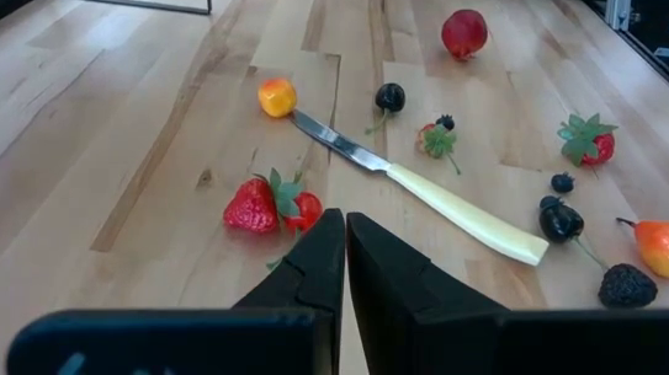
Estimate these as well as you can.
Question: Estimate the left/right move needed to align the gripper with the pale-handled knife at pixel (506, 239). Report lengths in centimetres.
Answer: right by 11.0

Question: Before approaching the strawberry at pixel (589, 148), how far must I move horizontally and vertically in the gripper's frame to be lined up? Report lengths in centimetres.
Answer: right by 20.8; down by 4.3

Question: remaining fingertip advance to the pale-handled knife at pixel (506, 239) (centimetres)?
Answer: 11.4

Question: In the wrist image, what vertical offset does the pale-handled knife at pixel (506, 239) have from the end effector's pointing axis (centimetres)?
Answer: down by 7.4

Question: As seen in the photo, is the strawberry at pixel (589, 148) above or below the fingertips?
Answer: above

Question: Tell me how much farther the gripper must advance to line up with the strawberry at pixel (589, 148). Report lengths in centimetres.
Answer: 19.7

